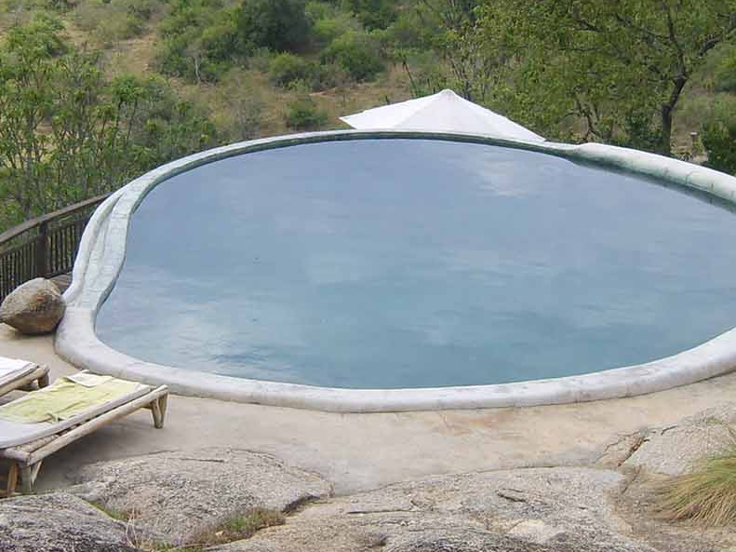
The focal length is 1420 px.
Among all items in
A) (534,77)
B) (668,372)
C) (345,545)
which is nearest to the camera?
(345,545)

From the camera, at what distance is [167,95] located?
105 ft

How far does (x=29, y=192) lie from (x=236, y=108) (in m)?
15.5

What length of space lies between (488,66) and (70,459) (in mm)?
19254

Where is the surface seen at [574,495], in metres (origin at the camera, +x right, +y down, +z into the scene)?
(1.06, 1.13, 7.50)

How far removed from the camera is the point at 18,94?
2002 centimetres

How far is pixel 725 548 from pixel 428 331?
5.17 m

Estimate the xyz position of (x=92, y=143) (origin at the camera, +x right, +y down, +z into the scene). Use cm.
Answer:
(-399, -191, 2037)

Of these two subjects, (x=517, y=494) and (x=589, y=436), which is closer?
(x=517, y=494)

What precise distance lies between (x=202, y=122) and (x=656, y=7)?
8.17 m

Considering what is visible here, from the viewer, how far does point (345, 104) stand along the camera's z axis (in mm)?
36606

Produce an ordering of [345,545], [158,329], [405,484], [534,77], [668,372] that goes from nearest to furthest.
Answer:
[345,545] → [405,484] → [668,372] → [158,329] → [534,77]

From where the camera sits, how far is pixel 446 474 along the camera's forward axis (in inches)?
320

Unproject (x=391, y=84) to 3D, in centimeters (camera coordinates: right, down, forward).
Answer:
(60, -505, 3752)

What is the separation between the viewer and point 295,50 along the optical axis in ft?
133

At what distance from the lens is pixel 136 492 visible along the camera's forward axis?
736 cm

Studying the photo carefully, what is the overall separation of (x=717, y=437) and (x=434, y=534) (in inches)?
93.9

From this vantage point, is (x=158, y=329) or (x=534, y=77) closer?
(x=158, y=329)

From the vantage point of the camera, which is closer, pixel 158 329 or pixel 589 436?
pixel 589 436

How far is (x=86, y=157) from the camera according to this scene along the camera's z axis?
2018 cm

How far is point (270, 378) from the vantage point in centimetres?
1073

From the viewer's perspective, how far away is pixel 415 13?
133 ft

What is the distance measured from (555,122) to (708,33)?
9.45 feet
